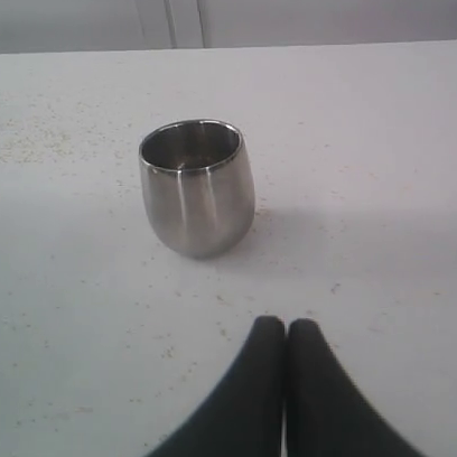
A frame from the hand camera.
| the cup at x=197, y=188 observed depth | 35.3 cm. |
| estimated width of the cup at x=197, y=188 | 7.5 cm. |
